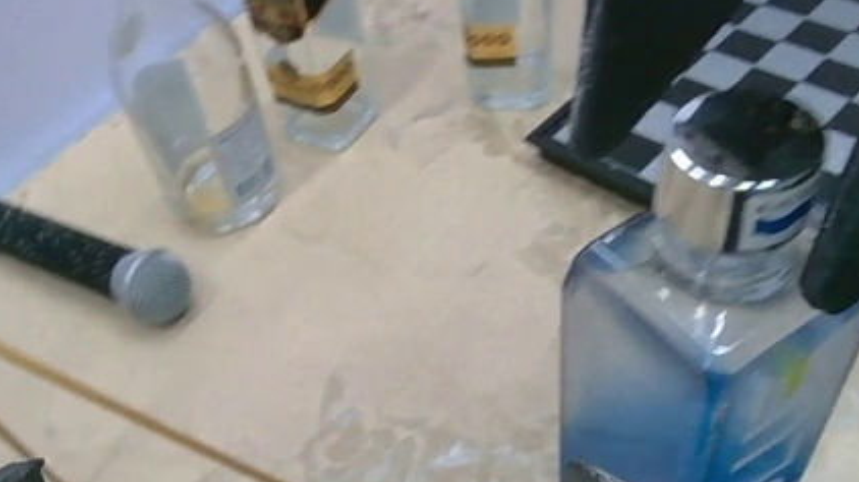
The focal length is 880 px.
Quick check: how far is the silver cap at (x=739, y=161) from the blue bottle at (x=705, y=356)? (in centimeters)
My estimate is 4.6 centimeters.

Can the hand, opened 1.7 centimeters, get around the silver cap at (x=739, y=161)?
no

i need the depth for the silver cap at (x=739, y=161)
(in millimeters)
It's about 189 millimeters away.

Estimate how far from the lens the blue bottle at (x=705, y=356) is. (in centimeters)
Depth: 20.6 centimeters.

